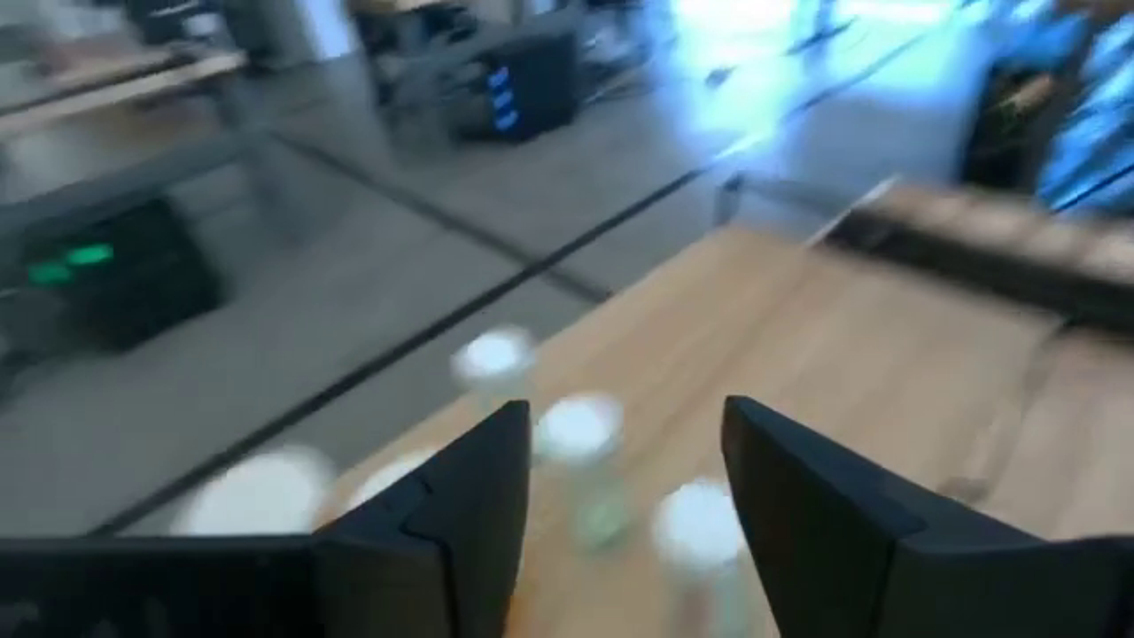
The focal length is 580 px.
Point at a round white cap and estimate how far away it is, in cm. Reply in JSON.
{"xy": [699, 534], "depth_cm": 15.9}
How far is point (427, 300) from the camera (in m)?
2.129
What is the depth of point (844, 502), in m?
0.066
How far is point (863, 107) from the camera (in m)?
2.997
